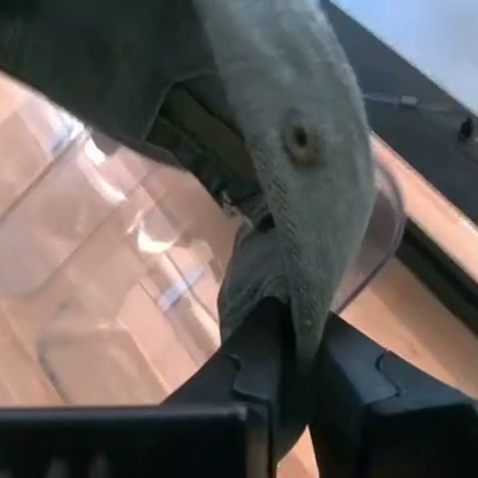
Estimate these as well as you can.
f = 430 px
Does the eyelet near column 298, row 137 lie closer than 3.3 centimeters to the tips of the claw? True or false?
False
